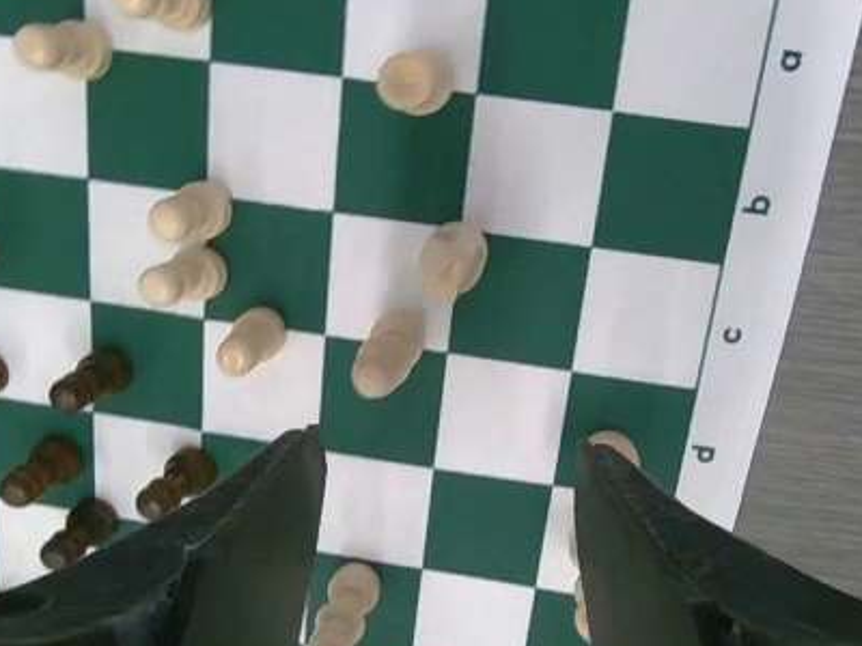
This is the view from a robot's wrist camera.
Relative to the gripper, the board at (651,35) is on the right.
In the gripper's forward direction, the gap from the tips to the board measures 12 cm.
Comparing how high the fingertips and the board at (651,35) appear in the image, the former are lower.
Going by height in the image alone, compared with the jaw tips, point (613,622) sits lower.
